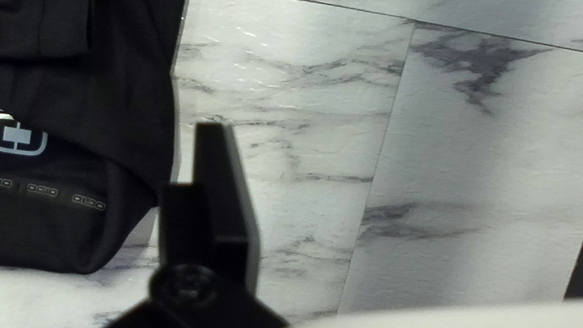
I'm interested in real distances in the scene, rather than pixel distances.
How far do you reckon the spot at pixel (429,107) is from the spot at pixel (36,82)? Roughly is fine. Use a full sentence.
The spot at pixel (429,107) and the spot at pixel (36,82) sit about 25 cm from each other.
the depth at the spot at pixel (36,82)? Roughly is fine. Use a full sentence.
The spot at pixel (36,82) lies at roughly 43 cm from the camera.
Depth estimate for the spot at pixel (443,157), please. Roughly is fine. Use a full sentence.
Looking through the camera, the spot at pixel (443,157) is about 52 cm away.
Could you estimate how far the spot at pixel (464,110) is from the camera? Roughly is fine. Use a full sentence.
From the lens, the spot at pixel (464,110) is about 52 cm away.
